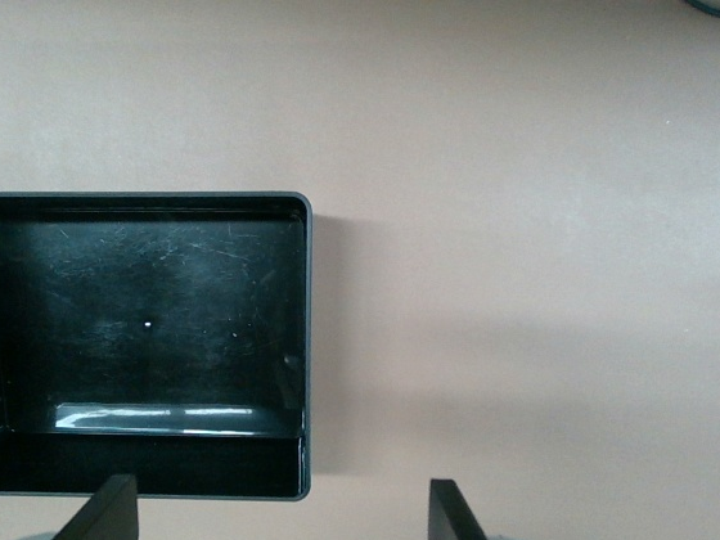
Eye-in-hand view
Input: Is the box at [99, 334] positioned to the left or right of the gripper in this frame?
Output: left
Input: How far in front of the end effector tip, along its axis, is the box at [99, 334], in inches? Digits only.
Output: 12.8
